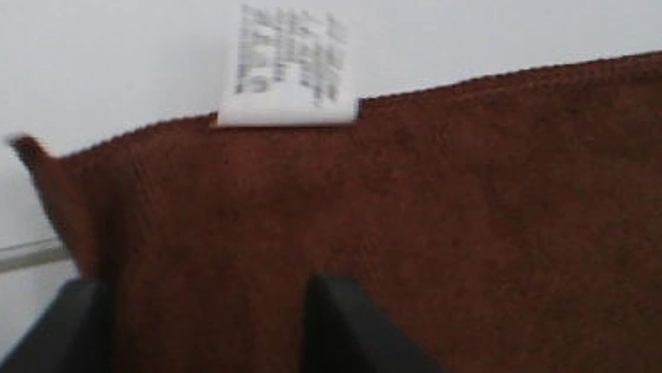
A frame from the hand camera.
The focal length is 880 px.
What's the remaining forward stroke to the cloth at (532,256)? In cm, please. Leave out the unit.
4.9
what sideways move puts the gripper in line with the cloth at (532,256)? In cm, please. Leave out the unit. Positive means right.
6.5
